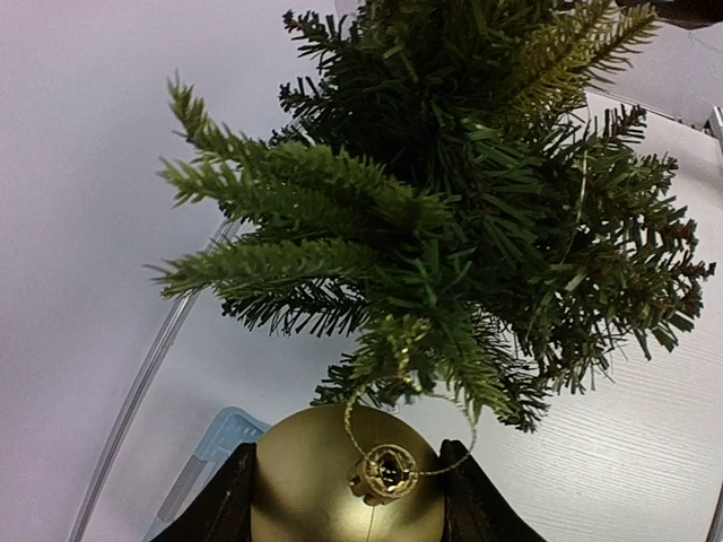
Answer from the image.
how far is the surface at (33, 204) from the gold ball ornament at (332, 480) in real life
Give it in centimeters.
39.2 cm

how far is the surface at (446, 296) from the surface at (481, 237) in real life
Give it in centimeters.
2.2 cm

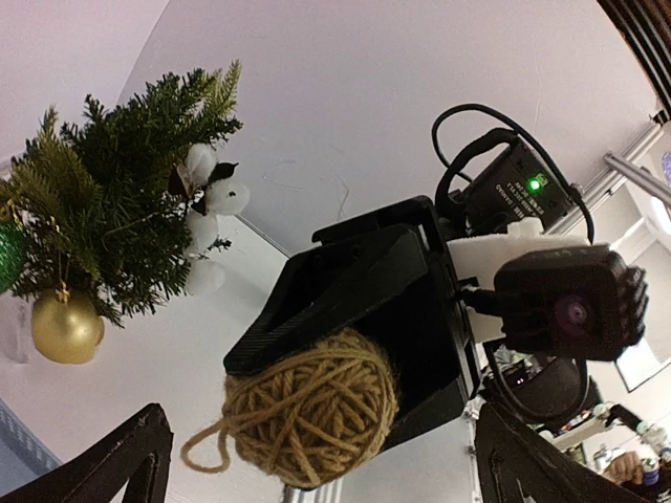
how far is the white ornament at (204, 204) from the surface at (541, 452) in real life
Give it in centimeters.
24.6 cm

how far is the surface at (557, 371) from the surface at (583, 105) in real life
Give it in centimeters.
154.2 cm

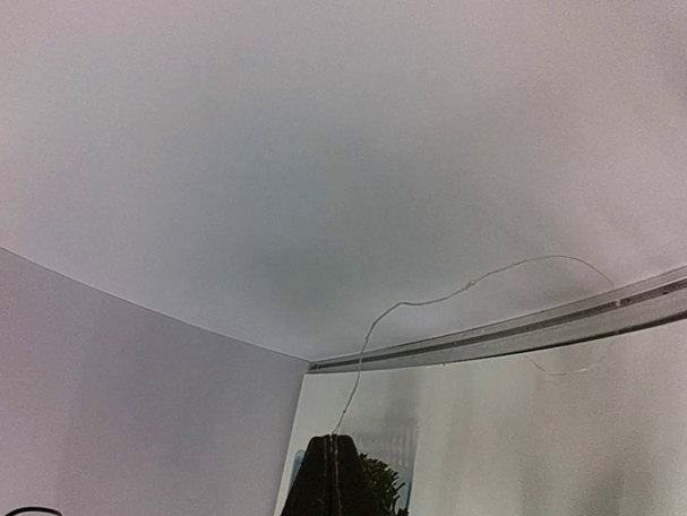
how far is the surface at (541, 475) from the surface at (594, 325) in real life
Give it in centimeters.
15.3 cm

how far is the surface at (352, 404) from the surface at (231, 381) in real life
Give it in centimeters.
31.3 cm

